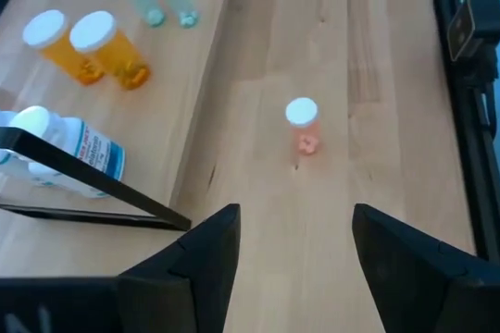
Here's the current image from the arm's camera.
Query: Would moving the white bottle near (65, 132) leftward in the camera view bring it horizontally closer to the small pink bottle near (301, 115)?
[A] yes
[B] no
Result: B
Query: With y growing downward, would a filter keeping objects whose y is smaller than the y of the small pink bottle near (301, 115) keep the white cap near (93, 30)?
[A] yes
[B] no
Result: A
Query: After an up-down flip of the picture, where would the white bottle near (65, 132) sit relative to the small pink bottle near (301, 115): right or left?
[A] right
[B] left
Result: B
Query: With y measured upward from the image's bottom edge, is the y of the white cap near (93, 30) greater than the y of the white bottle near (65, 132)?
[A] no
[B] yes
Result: B
